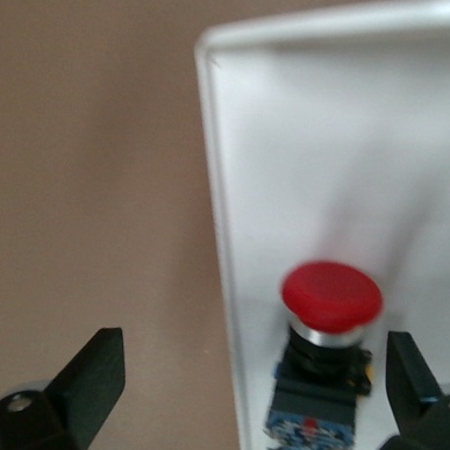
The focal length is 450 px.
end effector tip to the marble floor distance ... no marble floor in this image
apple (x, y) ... apple not found
the small red-capped push-button at (329, 331) left-right offset from the fingertips ... 2.7 centimeters to the right
